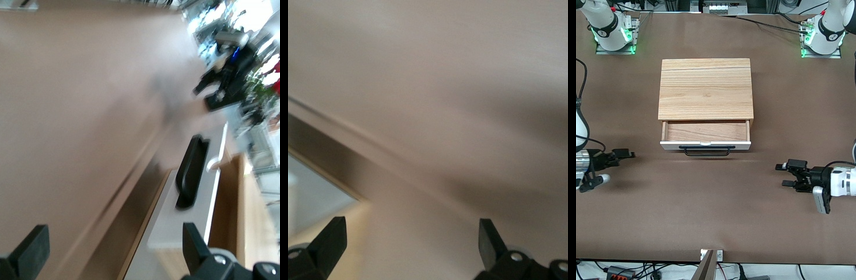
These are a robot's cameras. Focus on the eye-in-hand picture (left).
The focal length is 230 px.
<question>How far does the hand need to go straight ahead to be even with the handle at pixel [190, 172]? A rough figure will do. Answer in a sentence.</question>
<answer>The approach depth from the fingertips to the handle at pixel [190, 172] is about 19cm.</answer>
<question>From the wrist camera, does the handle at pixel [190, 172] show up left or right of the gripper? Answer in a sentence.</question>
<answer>Relative to my fingers, the handle at pixel [190, 172] is on my right.</answer>
